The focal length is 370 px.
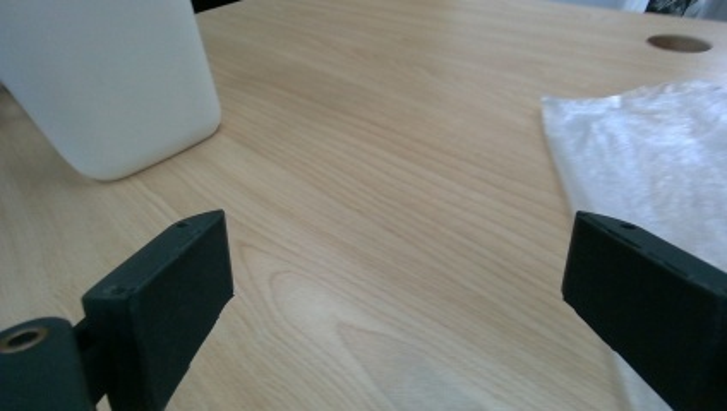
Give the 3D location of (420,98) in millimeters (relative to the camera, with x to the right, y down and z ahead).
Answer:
(47, -86, 298)

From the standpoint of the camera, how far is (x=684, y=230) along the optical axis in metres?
0.176

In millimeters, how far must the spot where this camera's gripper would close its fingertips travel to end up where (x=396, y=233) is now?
80

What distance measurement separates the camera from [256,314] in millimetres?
161

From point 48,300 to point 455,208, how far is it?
0.671ft

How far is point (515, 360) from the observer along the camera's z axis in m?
0.139

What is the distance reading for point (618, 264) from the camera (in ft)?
0.254

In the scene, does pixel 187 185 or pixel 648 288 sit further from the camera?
pixel 187 185

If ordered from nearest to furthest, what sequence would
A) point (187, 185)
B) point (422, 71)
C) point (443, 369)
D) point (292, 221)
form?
point (443, 369) < point (292, 221) < point (187, 185) < point (422, 71)

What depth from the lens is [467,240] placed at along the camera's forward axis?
0.184m

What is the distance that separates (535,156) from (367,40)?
0.829 ft

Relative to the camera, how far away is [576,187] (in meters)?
0.206

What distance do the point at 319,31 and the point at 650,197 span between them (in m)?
0.378

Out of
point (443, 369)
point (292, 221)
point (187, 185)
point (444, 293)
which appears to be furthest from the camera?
point (187, 185)

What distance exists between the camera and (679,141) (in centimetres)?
23.1

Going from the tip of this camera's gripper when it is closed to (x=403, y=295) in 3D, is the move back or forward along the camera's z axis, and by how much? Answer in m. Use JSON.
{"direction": "forward", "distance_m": 0.051}

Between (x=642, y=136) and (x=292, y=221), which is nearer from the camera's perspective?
(x=292, y=221)

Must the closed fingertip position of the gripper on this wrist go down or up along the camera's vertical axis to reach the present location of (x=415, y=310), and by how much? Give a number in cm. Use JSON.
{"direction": "down", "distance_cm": 3.6}

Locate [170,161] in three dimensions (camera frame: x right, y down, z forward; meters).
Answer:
(-0.131, -0.031, 0.254)

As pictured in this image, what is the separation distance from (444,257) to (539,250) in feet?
0.148

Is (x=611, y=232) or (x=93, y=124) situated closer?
(x=611, y=232)

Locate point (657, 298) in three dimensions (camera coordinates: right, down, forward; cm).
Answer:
(5.5, 1.7, 6.8)

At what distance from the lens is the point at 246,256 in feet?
0.610

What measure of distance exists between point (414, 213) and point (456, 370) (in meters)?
0.086

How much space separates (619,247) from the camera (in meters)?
0.077

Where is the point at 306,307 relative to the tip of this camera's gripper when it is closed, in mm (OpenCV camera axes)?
(-33, 36, 50)

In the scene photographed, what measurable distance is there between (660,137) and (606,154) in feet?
0.157
